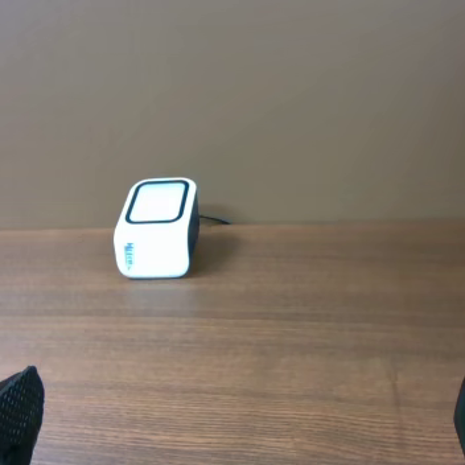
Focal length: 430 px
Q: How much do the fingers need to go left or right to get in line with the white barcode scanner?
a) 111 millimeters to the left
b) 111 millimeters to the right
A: a
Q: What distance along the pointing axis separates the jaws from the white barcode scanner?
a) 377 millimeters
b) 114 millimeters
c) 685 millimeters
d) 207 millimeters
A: a
